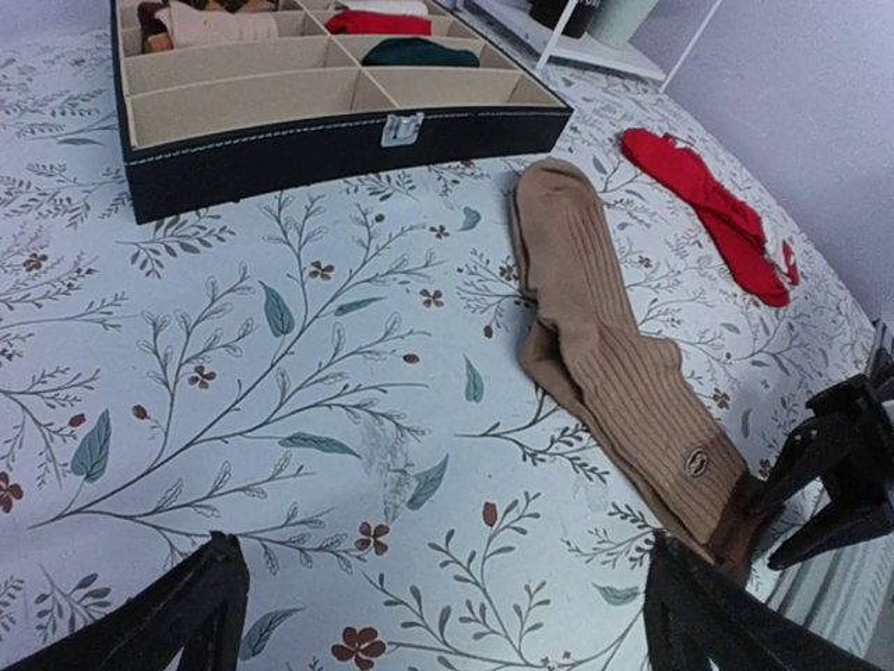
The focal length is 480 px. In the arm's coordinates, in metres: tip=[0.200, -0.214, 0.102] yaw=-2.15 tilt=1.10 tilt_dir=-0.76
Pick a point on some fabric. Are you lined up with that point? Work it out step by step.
Fabric: at (401, 49)
Spot straight below the gripper: (366, 595)
Gap right in the image: about -0.019 m, after correcting for the viewing angle (in raw pixels, the point is right of the landing spot)
Gap up in the image: about 0.372 m
Image right, in the arm's axes = (cos(yaw), sin(yaw)) = (cos(-2.15), sin(-2.15)) = (-0.547, -0.837)
Image up, in the arm's axes = (-sin(yaw), cos(yaw)) = (0.837, -0.547)
Move = gap right * image right + gap up * image up = -0.019 * (-0.547, -0.837) + 0.372 * (0.837, -0.547) = (0.322, -0.188) m
Goal = tip + move = (0.200, -0.214) + (0.322, -0.188) = (0.522, -0.402) m
Distance to move = sqrt(0.322^2 + (-0.188)^2) = 0.373 m
Lined up (within 0.02 m)? 0.373 >= 0.02, so no
